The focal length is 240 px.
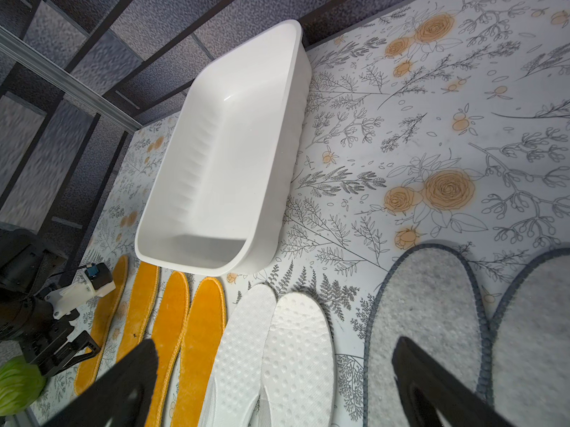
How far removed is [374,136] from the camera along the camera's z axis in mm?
289

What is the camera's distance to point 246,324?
0.28 meters

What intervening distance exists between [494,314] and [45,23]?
890 millimetres

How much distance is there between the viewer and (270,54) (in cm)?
39.8

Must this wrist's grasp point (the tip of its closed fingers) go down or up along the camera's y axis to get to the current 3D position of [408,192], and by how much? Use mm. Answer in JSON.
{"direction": "up", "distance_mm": 71}

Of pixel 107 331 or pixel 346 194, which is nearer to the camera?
pixel 346 194

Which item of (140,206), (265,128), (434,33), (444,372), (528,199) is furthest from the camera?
(140,206)

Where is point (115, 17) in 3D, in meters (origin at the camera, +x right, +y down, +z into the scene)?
(-0.348, -0.374, 0.472)

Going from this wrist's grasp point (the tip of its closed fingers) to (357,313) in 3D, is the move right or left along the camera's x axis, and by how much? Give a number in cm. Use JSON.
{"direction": "right", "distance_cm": 7.3}

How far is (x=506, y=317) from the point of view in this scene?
0.570ft

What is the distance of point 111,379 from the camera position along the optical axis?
0.07 meters

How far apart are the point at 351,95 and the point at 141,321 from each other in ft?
1.50

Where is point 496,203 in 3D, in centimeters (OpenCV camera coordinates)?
(17.4, -0.8, 20.7)

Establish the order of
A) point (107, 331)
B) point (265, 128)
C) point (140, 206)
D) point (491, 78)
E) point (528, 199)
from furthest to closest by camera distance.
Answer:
1. point (140, 206)
2. point (107, 331)
3. point (265, 128)
4. point (491, 78)
5. point (528, 199)

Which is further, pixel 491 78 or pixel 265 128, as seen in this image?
pixel 265 128

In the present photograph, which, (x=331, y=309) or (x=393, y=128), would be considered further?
(x=393, y=128)

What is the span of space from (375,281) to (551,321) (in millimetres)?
111

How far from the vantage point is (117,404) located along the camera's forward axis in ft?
0.24

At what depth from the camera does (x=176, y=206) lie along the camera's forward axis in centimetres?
41.0

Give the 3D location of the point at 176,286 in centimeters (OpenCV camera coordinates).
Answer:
(-17.3, 10.8, 36.8)

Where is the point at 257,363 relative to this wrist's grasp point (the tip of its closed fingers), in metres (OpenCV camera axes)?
(-0.027, 0.102, 0.165)

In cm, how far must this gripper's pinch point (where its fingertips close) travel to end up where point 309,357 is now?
16.0

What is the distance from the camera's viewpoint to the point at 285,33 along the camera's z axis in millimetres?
361

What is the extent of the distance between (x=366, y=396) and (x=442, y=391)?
0.518 feet

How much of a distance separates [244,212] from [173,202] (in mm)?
147

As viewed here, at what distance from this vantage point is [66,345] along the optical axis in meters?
0.36

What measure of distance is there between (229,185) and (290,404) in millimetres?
288
